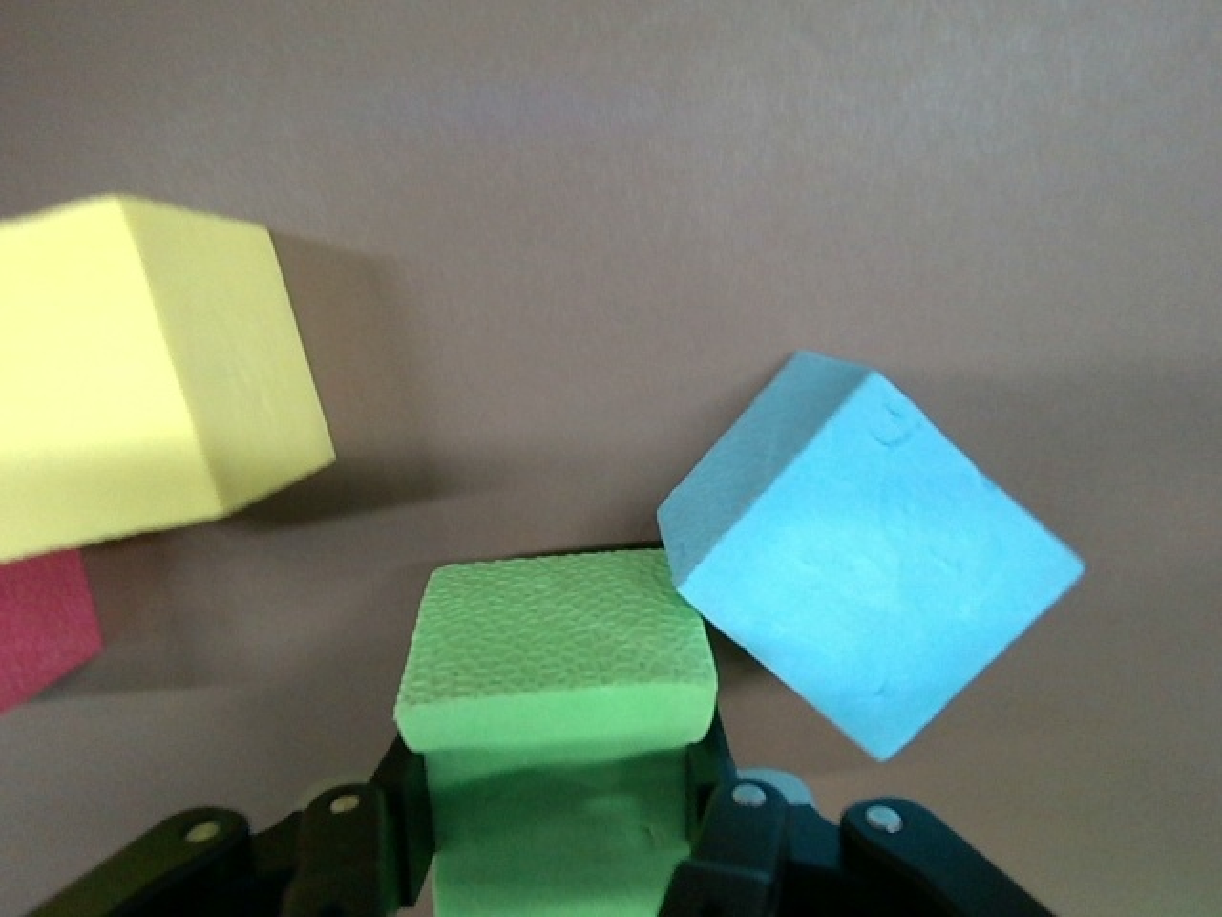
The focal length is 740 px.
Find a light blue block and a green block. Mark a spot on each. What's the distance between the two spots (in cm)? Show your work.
Light blue block: pixel (869, 545), depth ≈ 14.3 cm
Green block: pixel (556, 660), depth ≈ 13.5 cm
Offset in the image plane ≈ 6.3 cm
Depth offset = 14.3 - 13.5 = 0.8 cm
Distance = sqrt(offset in the image plane^2 + depth offset^2) = sqrt(6.3^2 + 0.8^2) = 6.4 cm
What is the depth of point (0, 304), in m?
0.136
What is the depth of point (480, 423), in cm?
20.2
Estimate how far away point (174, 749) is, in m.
0.223
